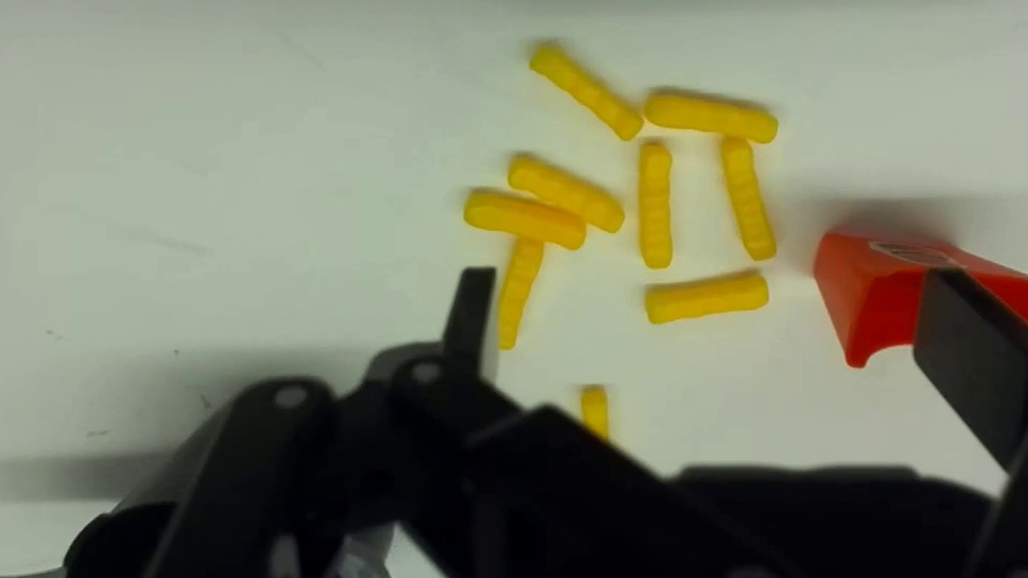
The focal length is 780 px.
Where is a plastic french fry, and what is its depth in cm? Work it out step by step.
Position in the image: (554, 66)
Edges: (535, 50), (638, 131)
Span in the image = √((638 - 535)² + (131 - 50)²) = 131 px
Physical span ≈ 5.4 cm
Distance = focal length × physical span / span in the image = 780 × 5.4 / 131 = 32.2 cm
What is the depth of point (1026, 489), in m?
0.08
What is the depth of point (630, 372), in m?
0.36
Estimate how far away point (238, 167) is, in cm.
34.1
